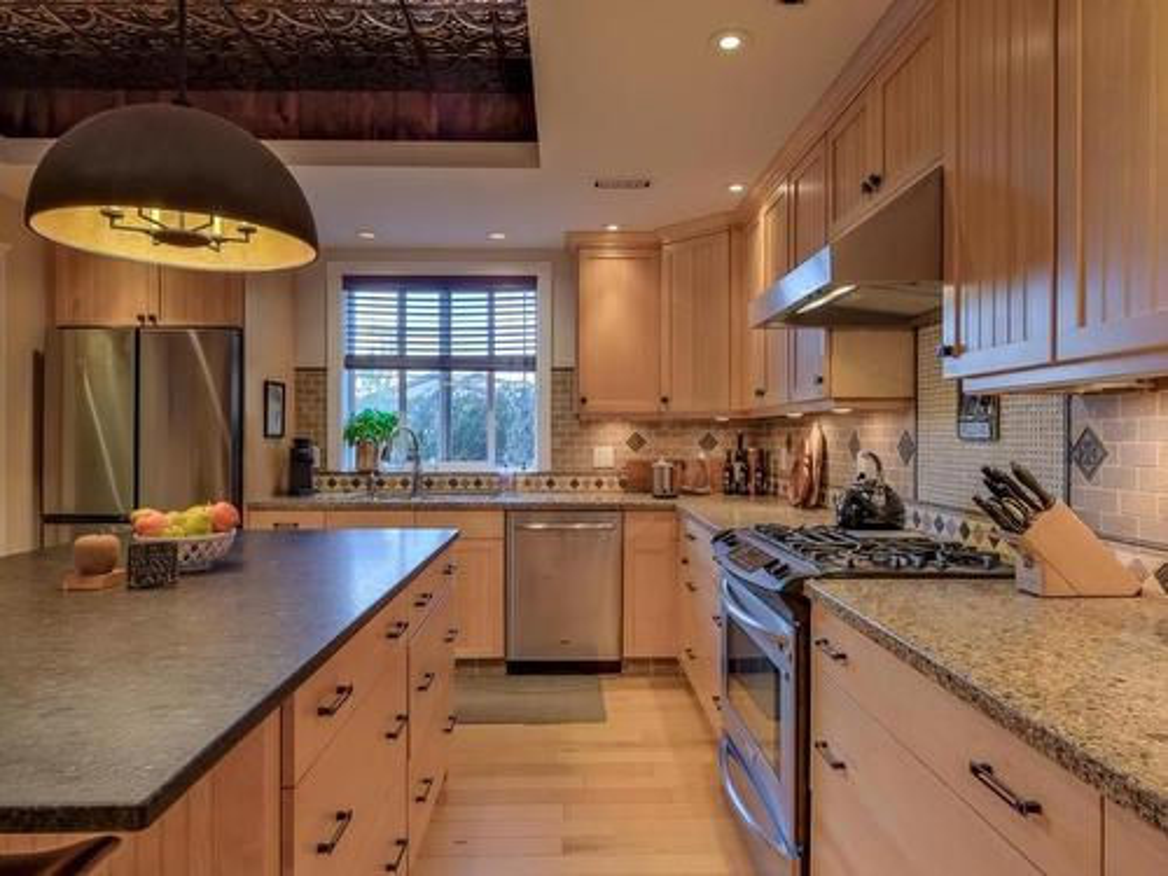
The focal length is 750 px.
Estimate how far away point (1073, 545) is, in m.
1.536
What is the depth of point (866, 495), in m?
2.564
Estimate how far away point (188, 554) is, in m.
1.866
